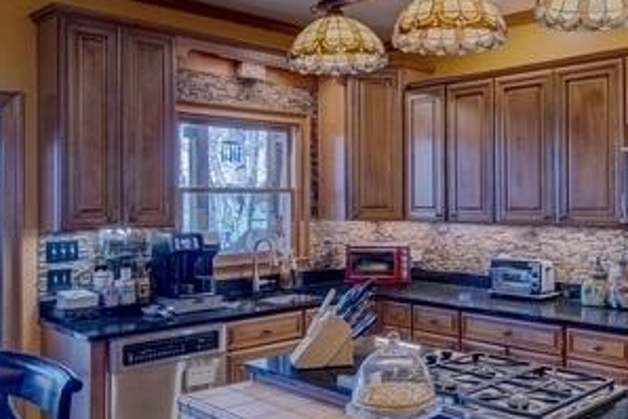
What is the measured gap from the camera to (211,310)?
4.07 m

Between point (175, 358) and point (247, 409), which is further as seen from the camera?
point (175, 358)

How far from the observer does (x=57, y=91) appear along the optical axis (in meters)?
3.78

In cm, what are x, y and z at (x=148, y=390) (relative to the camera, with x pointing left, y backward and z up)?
(83, -369, -93)

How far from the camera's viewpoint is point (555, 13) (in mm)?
1933

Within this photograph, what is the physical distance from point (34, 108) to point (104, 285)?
41.2 inches

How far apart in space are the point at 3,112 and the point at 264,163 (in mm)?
1700

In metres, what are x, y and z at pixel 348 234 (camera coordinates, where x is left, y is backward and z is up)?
(-0.28, -5.27, -0.19)

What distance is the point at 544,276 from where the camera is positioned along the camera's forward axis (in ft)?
13.5

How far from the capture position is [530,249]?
4.44 metres

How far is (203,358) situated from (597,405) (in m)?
2.41

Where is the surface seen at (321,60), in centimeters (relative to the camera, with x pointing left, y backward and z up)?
(-3, -245, 53)

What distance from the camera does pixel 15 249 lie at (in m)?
3.92

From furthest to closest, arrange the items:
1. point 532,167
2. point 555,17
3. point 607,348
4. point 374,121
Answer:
point 374,121
point 532,167
point 607,348
point 555,17

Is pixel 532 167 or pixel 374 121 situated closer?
pixel 532 167

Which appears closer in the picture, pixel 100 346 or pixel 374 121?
pixel 100 346

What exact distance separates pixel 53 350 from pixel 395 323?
6.59ft

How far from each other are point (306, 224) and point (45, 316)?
1891mm

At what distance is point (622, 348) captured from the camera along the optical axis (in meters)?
3.32

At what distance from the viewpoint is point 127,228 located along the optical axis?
13.7ft

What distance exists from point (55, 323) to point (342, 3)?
2.43 metres

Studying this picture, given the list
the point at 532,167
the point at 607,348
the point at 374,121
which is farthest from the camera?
the point at 374,121

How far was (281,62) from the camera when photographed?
182 inches
